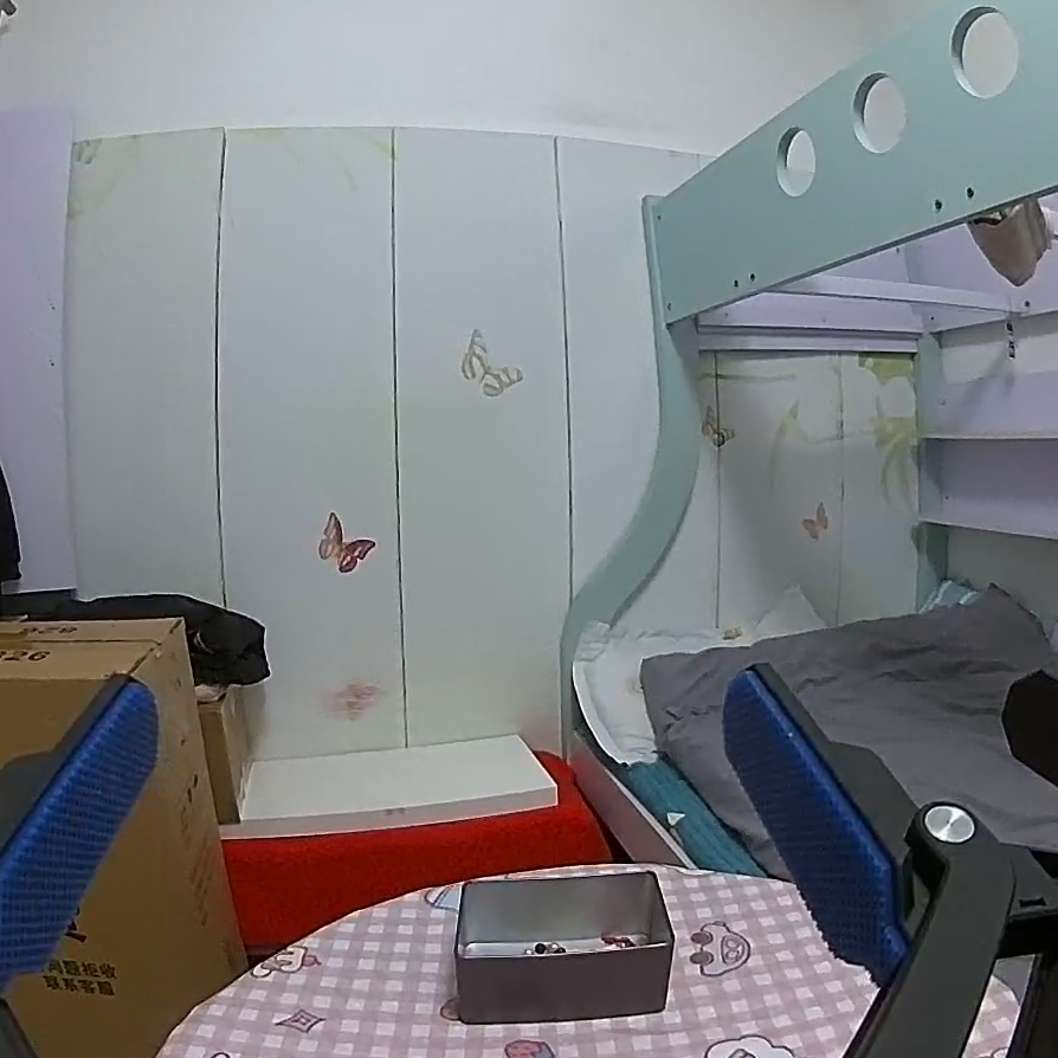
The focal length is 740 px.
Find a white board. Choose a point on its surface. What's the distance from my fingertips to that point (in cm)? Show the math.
Where the fingertips would meet: at (441, 658), depth ≈ 13.1 cm
White board: at (479, 232), depth ≈ 160.9 cm
Ahead = object depth - fingertip depth = 160.9 - 13.1 = 147.8 cm
Right of the fingertips ≈ 8.4 cm
Down from the fingertips ≈ -56.8 cm
Distance = √(ahead² + right² + down²) = √(147.8² + 8.4² + (-56.8)²) = 158.6 cm
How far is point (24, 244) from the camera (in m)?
1.381
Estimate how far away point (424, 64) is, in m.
1.601
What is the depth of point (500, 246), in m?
1.616
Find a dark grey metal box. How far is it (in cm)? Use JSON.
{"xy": [531, 963], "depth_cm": 37.8}
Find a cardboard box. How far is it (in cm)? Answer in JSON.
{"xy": [223, 718], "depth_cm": 125.2}
